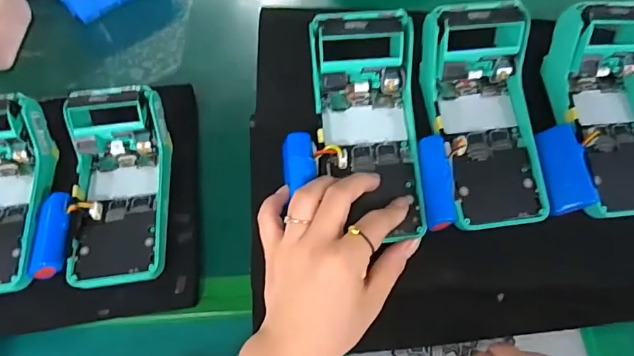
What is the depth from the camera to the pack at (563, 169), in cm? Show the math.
Edge pixels: (554, 125), (576, 210)
True size across the view ≈ 6.9 cm
Size in the image = √((576 - 554)² + (210 - 125)²) = 88 px
Focal length ≈ 430 px
Distance from the camera = focal length · true size / size in the image = 430 · 6.9 / 88 = 33.7 cm
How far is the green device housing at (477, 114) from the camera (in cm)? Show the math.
Edge pixels: (467, 2), (491, 229)
True size across the view ≈ 18.0 cm
Size in the image = √((491 - 467)² + (229 - 2)²) = 228 px
Distance from the camera = focal length · true size / size in the image = 430 · 18.0 / 228 = 33.9 cm
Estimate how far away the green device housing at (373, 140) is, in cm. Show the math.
Edge pixels: (372, 10), (388, 242)
True size across the view ≈ 17.0 cm
Size in the image = √((388 - 372)² + (242 - 10)²) = 233 px
Distance from the camera = focal length · true size / size in the image = 430 · 17.0 / 233 = 31.4 cm
